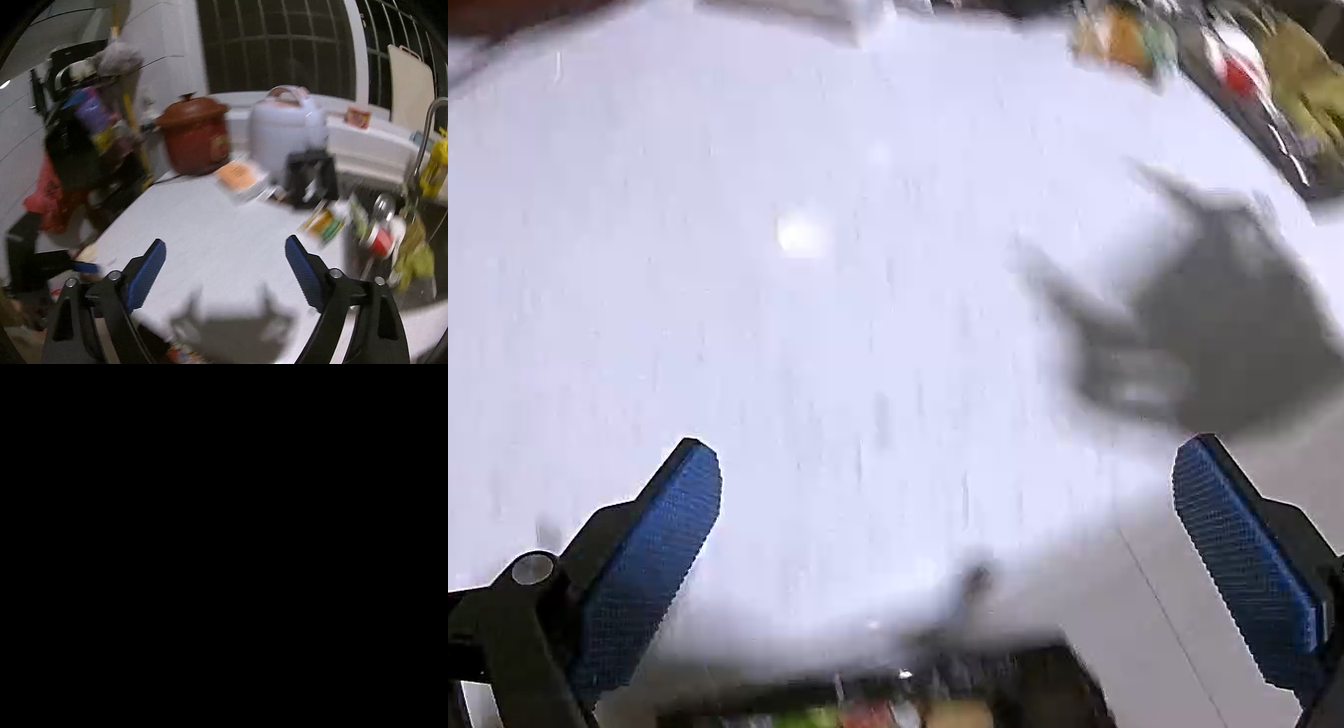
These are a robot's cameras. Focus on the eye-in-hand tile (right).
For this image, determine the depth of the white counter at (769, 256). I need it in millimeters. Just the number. 226
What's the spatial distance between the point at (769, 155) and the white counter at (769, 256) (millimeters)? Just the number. 58
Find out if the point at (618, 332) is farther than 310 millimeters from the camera no
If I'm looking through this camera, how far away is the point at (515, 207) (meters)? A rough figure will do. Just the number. 0.22
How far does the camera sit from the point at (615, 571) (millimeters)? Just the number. 78
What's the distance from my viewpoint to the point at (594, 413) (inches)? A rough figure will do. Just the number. 7
